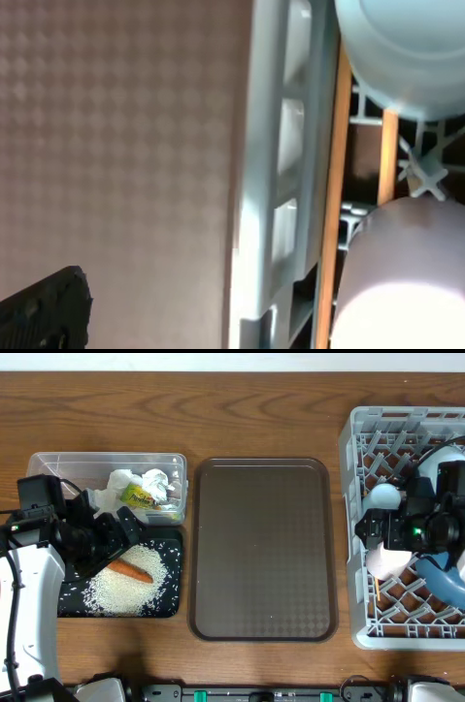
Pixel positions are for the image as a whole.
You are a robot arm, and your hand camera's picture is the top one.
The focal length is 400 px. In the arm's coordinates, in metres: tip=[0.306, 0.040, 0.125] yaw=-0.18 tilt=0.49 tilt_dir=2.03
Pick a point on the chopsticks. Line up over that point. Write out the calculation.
Chopsticks: at (335, 179)
Spot straight below the gripper: (345, 210)
Offset right in the picture: about -0.005 m
Offset up in the picture: about 0.016 m
Picture right, in the arm's axes = (cos(yaw), sin(yaw)) = (cos(-0.18), sin(-0.18)) = (0.984, -0.179)
Picture up, in the arm's axes = (-sin(yaw), cos(yaw)) = (0.179, 0.984)
Move = offset right * picture right + offset up * picture up = -0.005 * (0.984, -0.179) + 0.016 * (0.179, 0.984) = (-0.002, 0.017) m
Goal = tip + move = (0.306, 0.040) + (-0.002, 0.017) = (0.304, 0.057) m
Distance to move = sqrt((-0.002)^2 + 0.017^2) = 0.017 m
Already lined up (within 0.02 m)? 0.017 < 0.02, so yes
